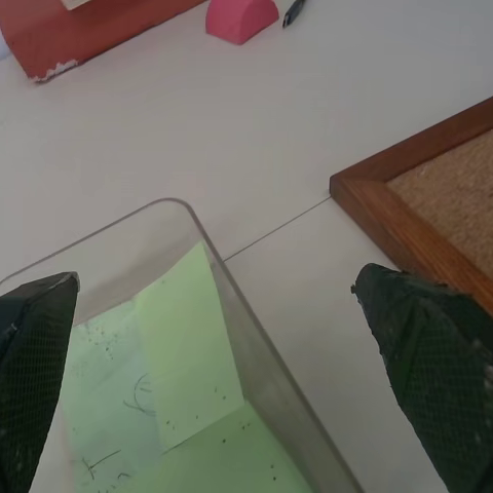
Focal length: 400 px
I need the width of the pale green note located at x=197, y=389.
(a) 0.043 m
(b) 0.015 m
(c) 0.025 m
(a)
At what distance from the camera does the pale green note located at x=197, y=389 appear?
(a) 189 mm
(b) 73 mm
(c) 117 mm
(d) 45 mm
(a)
